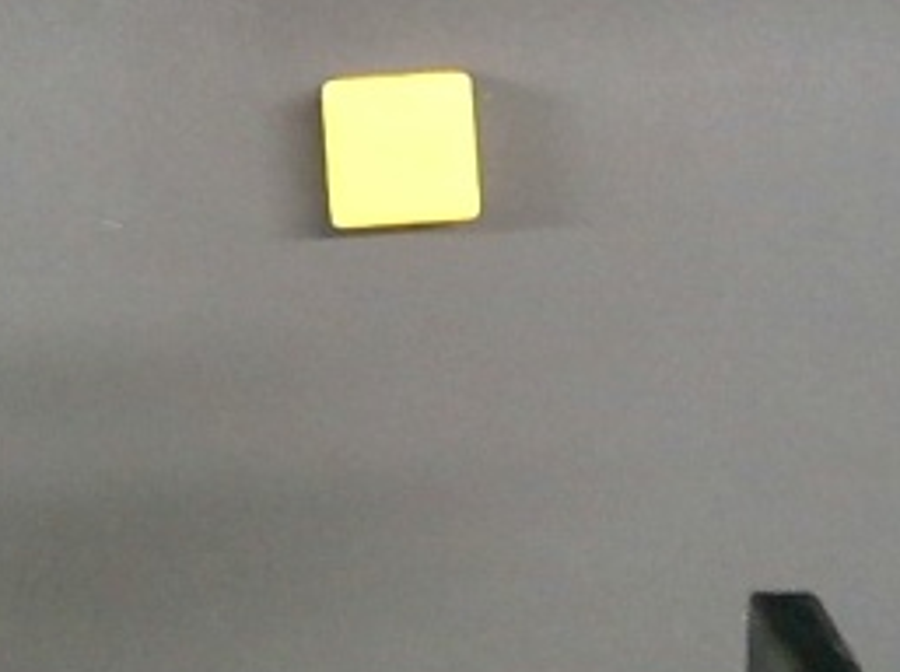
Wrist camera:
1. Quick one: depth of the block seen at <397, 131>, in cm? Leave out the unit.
45.7
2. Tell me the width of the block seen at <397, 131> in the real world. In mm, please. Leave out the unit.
49
